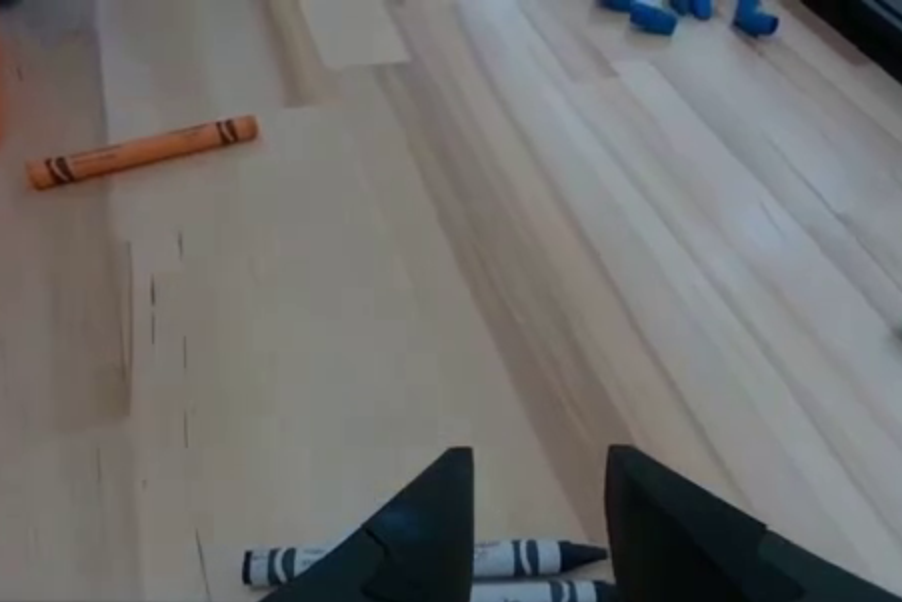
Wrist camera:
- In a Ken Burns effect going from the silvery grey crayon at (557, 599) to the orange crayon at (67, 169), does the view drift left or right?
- left
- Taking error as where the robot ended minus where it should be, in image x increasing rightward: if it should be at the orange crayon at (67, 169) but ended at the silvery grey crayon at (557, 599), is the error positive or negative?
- positive
